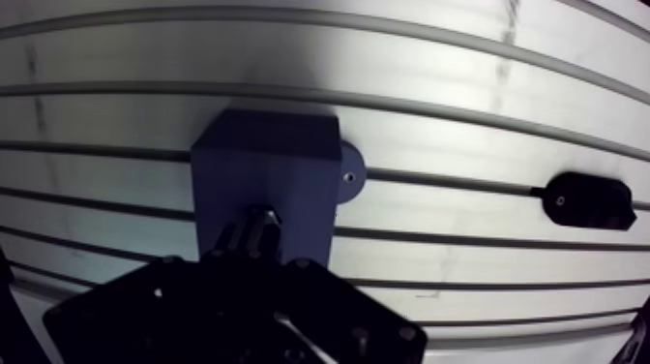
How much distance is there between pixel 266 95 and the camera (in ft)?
0.761

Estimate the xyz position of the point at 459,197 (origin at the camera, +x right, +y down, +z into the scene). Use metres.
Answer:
(0.103, 0.004, 0.262)

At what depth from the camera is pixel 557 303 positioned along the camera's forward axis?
321mm

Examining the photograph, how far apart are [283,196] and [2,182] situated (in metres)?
0.301

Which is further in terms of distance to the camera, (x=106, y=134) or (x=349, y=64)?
(x=106, y=134)

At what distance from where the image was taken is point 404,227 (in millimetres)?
274

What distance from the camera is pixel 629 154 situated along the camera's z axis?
0.801 ft

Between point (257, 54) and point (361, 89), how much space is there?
0.068 m

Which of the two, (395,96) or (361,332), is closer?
(361,332)

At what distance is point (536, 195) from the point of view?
26.2 centimetres

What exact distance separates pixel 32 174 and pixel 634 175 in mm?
543

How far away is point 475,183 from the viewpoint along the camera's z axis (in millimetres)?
262

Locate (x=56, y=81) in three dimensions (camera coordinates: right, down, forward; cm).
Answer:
(-20.0, -8.3, 21.8)

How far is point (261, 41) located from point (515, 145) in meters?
0.188

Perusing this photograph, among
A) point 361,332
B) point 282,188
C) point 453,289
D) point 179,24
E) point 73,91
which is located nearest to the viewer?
point 361,332

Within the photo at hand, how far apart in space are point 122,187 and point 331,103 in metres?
0.173

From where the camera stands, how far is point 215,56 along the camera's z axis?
21.6 centimetres

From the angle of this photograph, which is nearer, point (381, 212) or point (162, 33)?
point (162, 33)

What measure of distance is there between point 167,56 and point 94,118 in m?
0.079

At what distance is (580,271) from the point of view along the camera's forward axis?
30.0cm

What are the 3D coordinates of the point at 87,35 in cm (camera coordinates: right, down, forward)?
(-16.3, -10.9, 20.4)

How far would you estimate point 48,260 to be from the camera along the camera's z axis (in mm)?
305

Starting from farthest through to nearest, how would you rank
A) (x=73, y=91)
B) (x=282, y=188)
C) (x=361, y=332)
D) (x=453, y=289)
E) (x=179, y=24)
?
(x=453, y=289)
(x=73, y=91)
(x=179, y=24)
(x=282, y=188)
(x=361, y=332)
